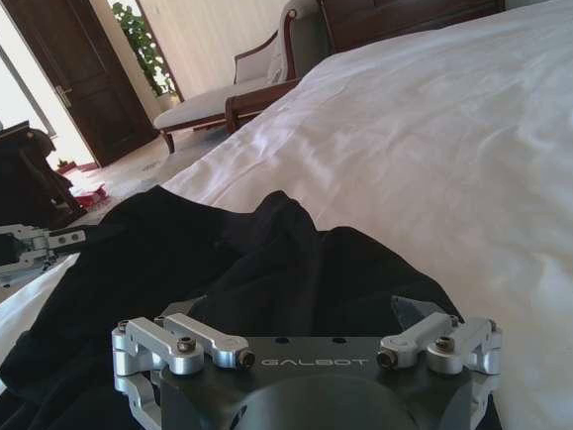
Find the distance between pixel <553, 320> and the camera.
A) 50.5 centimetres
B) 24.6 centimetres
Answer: B)
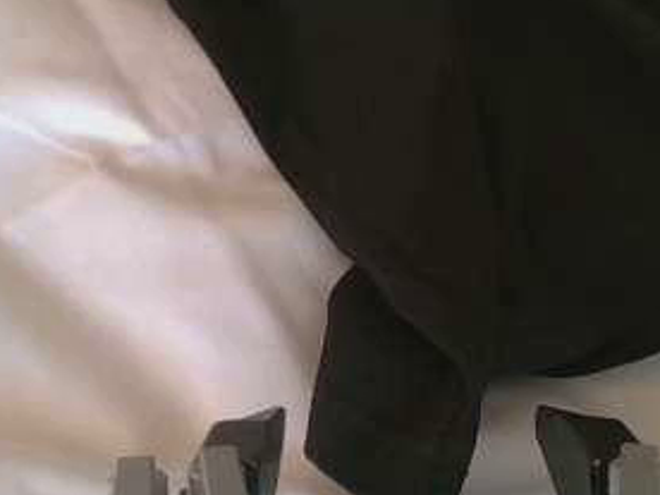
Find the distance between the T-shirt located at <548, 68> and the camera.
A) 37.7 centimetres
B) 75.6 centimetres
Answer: A)
